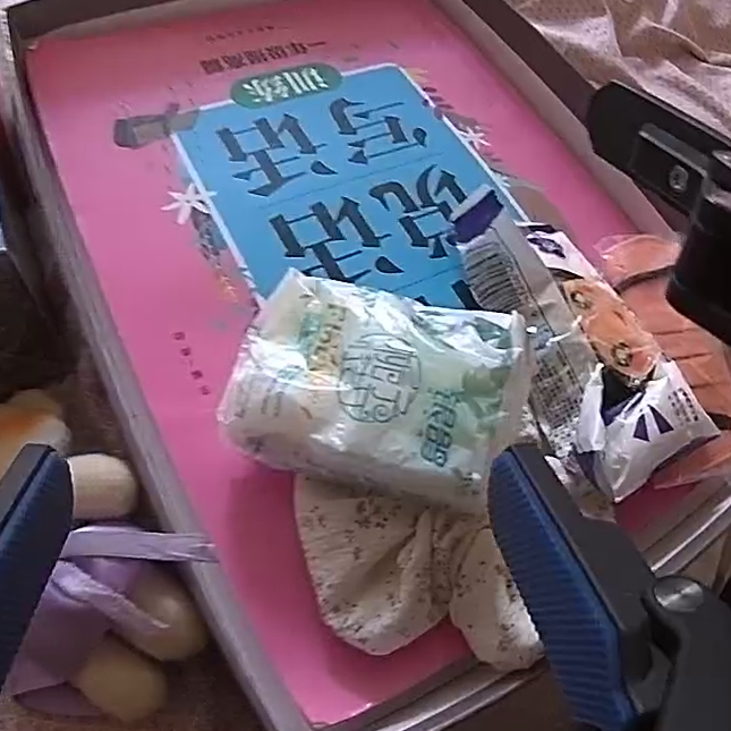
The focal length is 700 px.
Q: Suppose the robot picks up the pale green tissue pack, then the white snack packet at (622, 398). Which way does its hand move between the picks, left or right?
A: right
Q: If this picture were rotated 90 degrees clockwise, which of the white snack packet at (622, 398) or the floral scrunchie would be further left?
A: the floral scrunchie
Q: Which way does the pink book travel if it's shoved outward, away from the photo's middle, left or right?
A: left
Q: If the pale green tissue pack is going to bump into the pink book by moving sideways, it has to move which way in the picture, right or left?
A: left
Q: If the white snack packet at (622, 398) and the floral scrunchie swapped places, would the white snack packet at (622, 398) end up farther right in the picture?
A: no
